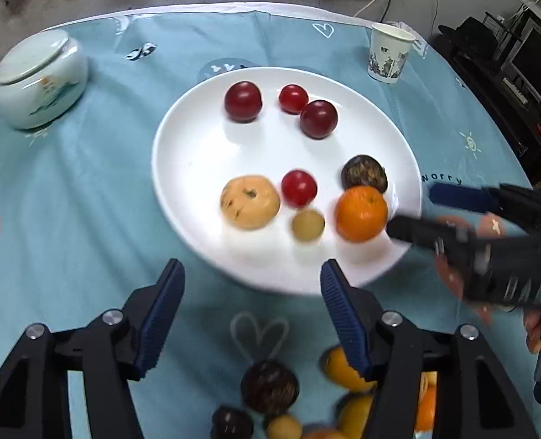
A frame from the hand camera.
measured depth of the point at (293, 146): 278 millimeters
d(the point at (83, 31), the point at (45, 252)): 417 millimeters
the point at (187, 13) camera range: 379 millimeters
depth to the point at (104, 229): 204 millimeters
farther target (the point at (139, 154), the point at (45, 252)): the point at (139, 154)
